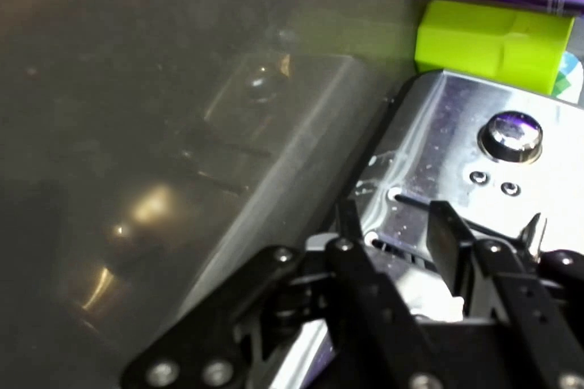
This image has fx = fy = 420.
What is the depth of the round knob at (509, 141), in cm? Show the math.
Physical size ≈ 3.4 cm
Endpoints: (507, 161), (514, 111)
Apparent size = sqrt((514 - 507)^2 + (161 - 111)^2) = 50 px
Depth = focal length * physical size / apparent size = 420 * 3.4 / 50 = 28.6 cm
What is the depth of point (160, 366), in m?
0.080
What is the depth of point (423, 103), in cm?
30.9
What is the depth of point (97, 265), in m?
0.148
